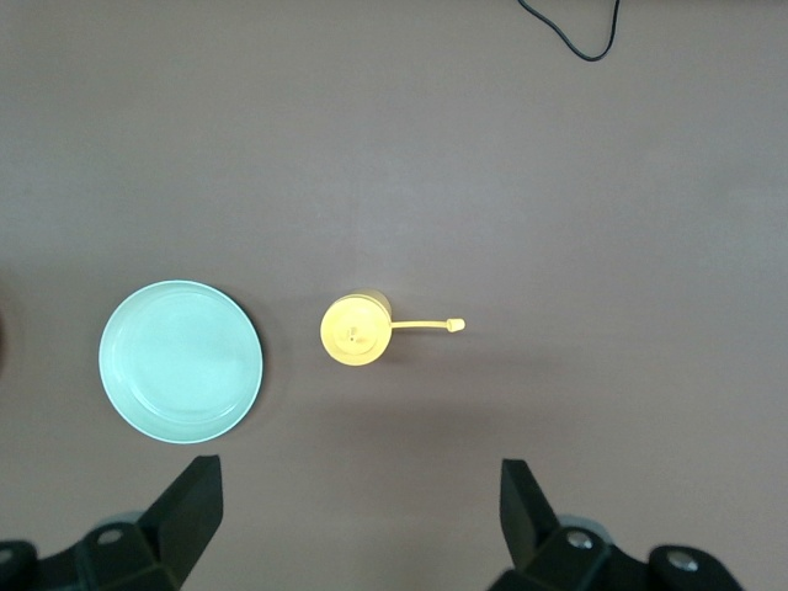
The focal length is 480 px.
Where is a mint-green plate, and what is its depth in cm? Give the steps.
Location: (179, 351)
Endpoints: (122, 303), (238, 420)
Size in pixels = sqrt((238 - 122)**2 + (420 - 303)**2) = 165 px
True size ~ 19.8 cm
Distance = focal length * true size / size in pixels = 480 * 19.8 / 165 = 57.6 cm
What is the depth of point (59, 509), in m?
0.611
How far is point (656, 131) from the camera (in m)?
0.564
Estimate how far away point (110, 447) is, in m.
0.604
